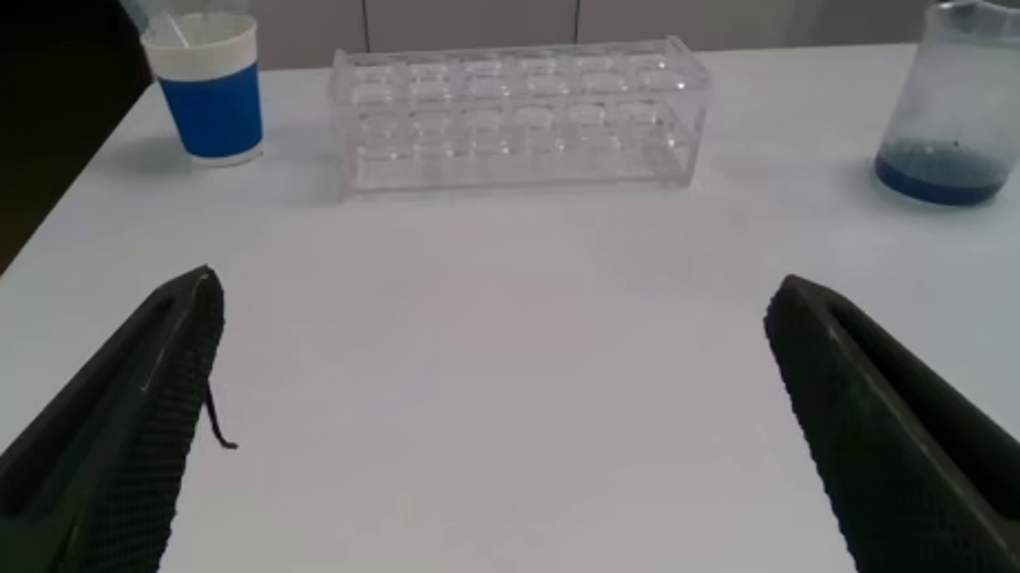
Q1. i wonder if the blue-and-white paper cup is wider than 0.05 meters
Write 1 for yes and 0 for no.
A1. 1

Q2. Please tell me how long the blue-and-white paper cup is. Measure in m. Digits only.
A2. 0.105

